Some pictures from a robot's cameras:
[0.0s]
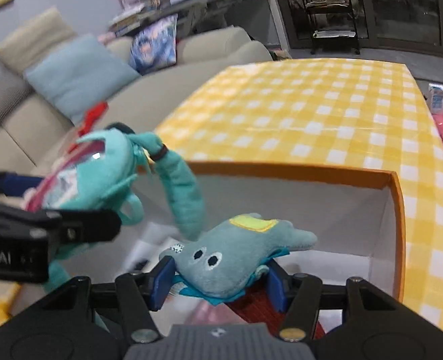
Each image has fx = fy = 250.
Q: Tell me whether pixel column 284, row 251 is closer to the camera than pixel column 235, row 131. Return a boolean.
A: True
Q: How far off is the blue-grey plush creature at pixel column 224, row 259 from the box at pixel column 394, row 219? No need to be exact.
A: Approx. 11 centimetres
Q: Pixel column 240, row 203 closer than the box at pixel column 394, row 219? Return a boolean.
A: False
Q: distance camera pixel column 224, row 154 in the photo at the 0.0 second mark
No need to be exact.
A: Approx. 42 centimetres
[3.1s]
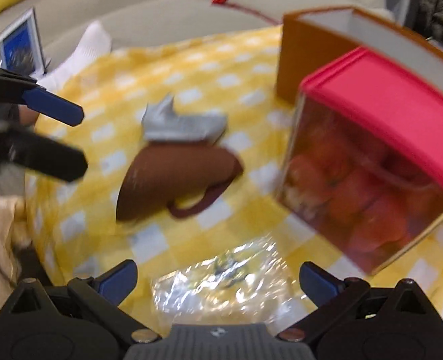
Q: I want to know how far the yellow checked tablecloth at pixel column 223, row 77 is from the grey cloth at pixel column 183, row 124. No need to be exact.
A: Approx. 14 centimetres
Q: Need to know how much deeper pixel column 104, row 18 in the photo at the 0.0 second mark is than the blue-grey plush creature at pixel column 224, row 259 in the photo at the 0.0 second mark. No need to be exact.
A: Approx. 118 centimetres
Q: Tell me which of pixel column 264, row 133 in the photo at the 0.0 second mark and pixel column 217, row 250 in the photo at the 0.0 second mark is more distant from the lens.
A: Pixel column 264, row 133 in the photo at the 0.0 second mark
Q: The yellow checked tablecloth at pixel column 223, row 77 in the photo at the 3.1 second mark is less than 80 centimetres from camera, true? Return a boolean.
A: True
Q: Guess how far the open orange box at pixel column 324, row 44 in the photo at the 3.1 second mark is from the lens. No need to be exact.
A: Approx. 21 centimetres
